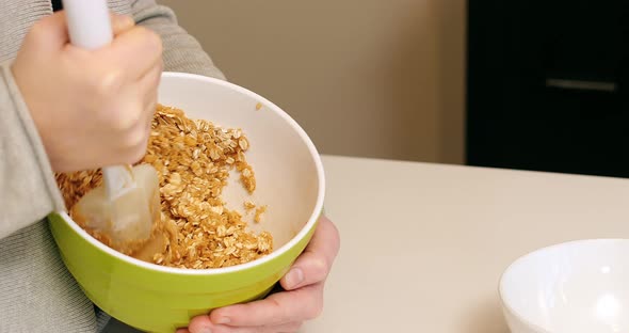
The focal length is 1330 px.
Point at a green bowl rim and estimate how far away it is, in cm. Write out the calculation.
Position in the image: (247, 264)
Endpoints: (122, 259), (311, 142)
Span in pixels = √((311 - 122)² + (259 - 142)²) = 222 px
Actual span ≈ 15.5 cm
Depth = focal length × actual span / span in pixels = 1330 × 15.5 / 222 = 92.9 cm
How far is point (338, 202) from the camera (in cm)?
115.8
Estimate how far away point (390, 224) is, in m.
1.121
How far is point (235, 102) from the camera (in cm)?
97.1
